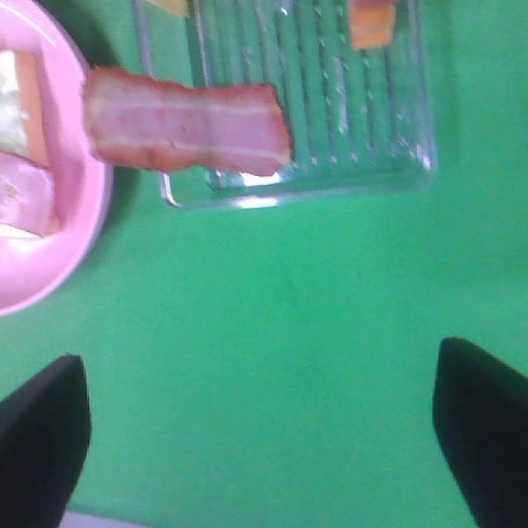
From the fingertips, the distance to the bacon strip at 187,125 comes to 175 millimetres.
